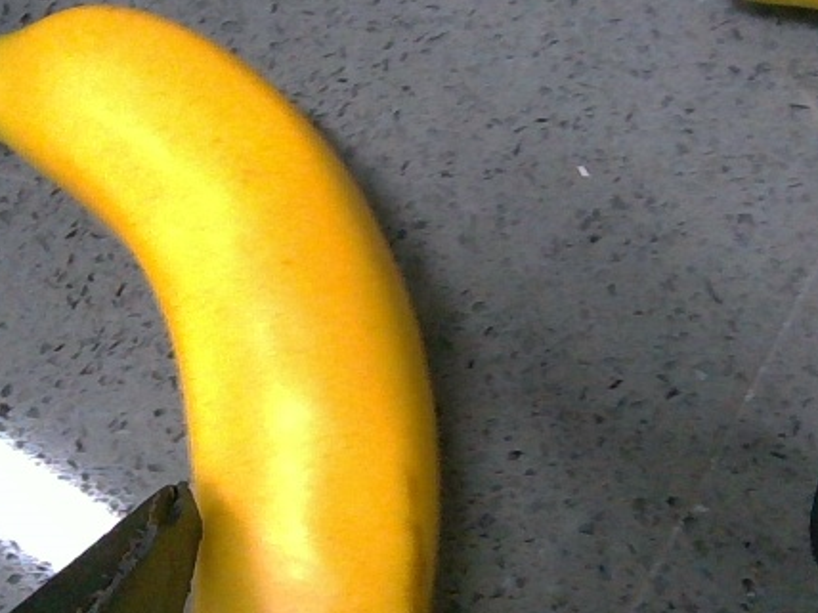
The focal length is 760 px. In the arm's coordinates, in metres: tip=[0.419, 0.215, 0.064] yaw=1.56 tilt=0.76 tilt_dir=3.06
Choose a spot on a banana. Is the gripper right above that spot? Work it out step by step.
Banana: at (255, 239)
Spot straight below the gripper: (443, 503)
Error right in the image ≈ -0.033 m
Error up in the image ≈ 0.038 m
Image right, in the arm's axes = (cos(yaw), sin(yaw)) = (cos(1.56), sin(1.56)) = (0.011, 1.000)
Image up, in the arm's axes = (-sin(yaw), cos(yaw)) = (-1.000, 0.011)
Move = error right × image right + error up × image up = -0.033 × (0.011, 1.000) + 0.038 × (-1.000, 0.011) = (-0.038, -0.033) m
Target = tip + move = (0.419, 0.215) + (-0.038, -0.033) = (0.381, 0.182) m
Length of the move = √((-0.038)² + (-0.033)²) = 0.050 m
Lined up (within 0.02 m)? 0.050 ≥ 0.02, so no
